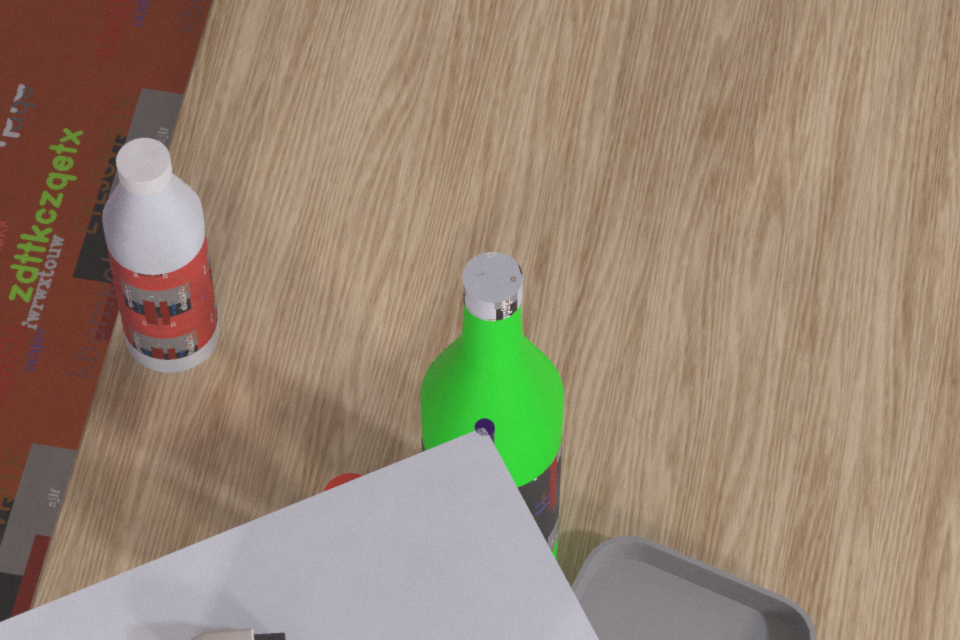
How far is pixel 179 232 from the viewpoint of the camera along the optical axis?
1682mm

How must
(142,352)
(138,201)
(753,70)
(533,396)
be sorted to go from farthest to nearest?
1. (753,70)
2. (142,352)
3. (138,201)
4. (533,396)

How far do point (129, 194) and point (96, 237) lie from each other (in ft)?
3.110

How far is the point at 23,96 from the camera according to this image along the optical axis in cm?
268.3

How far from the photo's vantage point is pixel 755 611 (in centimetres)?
170.3

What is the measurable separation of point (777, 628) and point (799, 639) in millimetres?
14

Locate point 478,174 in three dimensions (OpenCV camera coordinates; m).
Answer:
(-0.001, -0.092, 1.869)

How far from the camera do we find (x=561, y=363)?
5.888 feet

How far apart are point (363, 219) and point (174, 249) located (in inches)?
7.68

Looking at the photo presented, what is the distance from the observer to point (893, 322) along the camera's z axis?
181.0 cm

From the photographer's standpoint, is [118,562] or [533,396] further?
[118,562]

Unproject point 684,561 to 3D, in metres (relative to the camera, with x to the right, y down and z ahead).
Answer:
(0.117, 0.138, 1.696)

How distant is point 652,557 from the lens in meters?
1.710

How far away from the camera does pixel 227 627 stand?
3.759 feet

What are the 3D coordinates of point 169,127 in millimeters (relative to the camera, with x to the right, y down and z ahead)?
(-279, -173, 2665)

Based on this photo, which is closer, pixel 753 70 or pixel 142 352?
pixel 142 352

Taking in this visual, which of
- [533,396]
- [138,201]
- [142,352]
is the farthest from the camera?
[142,352]

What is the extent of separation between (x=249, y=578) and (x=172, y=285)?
0.575m

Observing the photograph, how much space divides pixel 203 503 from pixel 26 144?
97.9 cm

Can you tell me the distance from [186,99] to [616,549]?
0.427 m

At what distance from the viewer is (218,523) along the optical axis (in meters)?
1.737

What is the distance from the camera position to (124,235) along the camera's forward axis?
168.0cm

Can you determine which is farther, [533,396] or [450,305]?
[450,305]
